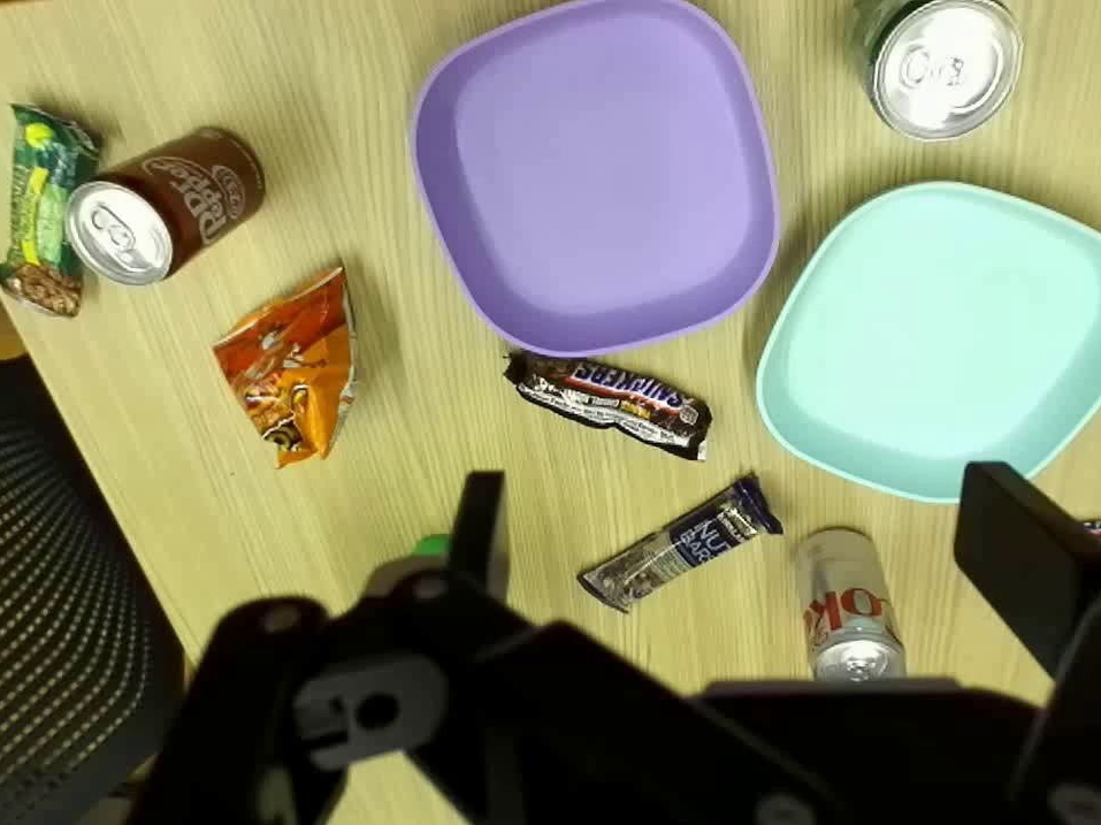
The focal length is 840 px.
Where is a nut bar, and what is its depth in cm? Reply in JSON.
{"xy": [681, 545], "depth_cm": 57.7}
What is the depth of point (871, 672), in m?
0.493
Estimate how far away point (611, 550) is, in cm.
60.3
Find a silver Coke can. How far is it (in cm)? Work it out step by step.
Position in the image: (847, 593)
Opposite edges: (803, 608), (888, 599)
Size in the image = sqrt((888 - 803)^2 + (608 - 599)^2) = 85 px
Real size: about 5.0 cm
Depth = focal length * real size / size in the image = 840 * 5.0 / 85 = 49.4 cm
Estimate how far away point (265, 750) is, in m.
0.086
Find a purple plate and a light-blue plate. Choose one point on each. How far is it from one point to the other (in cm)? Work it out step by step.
Purple plate: at (586, 328), depth: about 51.2 cm
Light-blue plate: at (954, 344), depth: about 48.7 cm
Offset in the image plane: about 21.2 cm
Depth offset = 51.2 - 48.7 = 2.5 cm
Distance = sqrt(offset in the image plane^2 + depth offset^2) = sqrt(21.2^2 + 2.5^2) = 21.3 cm
